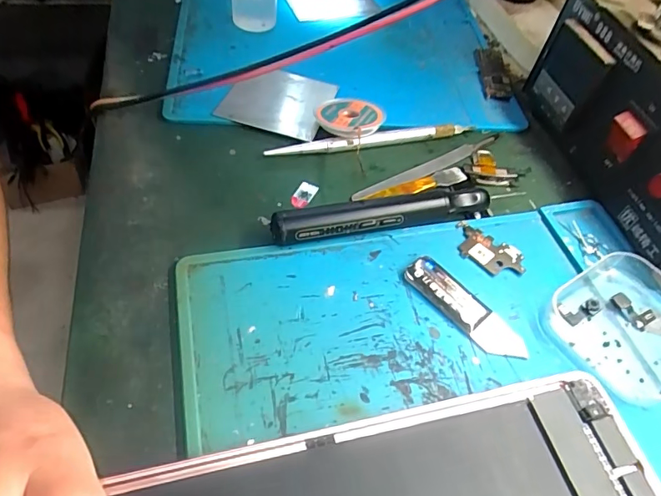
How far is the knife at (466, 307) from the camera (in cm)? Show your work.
Edge pixels: (413, 260), (523, 359)
Actual size parallel to the image plane ≈ 7.2 cm
Size in pixels = √((523 - 413)² + (359 - 260)²) = 148 px
Focal length ≈ 470 px
Distance = focal length × actual size / size in pixels = 470 × 7.2 / 148 = 22.9 cm
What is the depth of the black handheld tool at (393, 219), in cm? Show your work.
Edge pixels: (270, 230), (490, 198)
Actual size parallel to the image plane ≈ 12.0 cm
Size in pixels = √((490 - 270)² + (230 - 198)²) = 222 px
Distance = focal length × actual size / size in pixels = 470 × 12.0 / 222 = 25.4 cm
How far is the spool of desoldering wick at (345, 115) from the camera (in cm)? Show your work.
Edge pixels: (314, 116), (385, 116)
Actual size parallel to the image plane ≈ 4.5 cm
Size in pixels = 385 - 314 = 71 px
Distance = focal length × actual size / size in pixels = 470 × 4.5 / 71 = 29.8 cm
